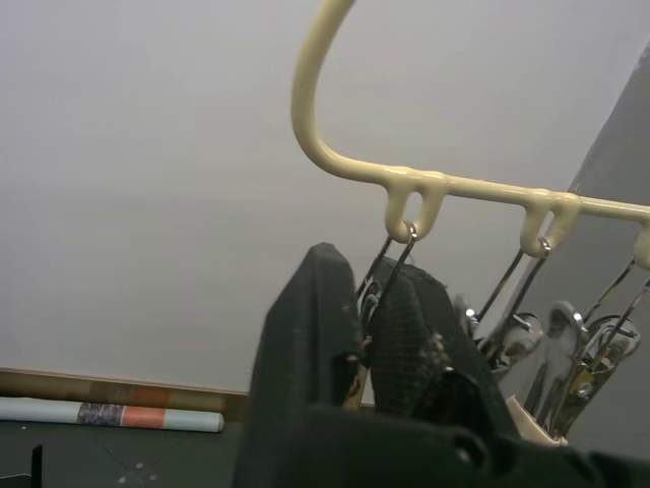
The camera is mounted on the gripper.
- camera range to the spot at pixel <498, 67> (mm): 677
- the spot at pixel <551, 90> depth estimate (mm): 699
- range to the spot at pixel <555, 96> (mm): 703
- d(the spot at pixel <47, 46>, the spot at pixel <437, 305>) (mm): 760
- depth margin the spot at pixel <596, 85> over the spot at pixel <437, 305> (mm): 622
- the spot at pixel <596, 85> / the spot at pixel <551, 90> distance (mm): 79
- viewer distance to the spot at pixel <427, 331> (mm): 71
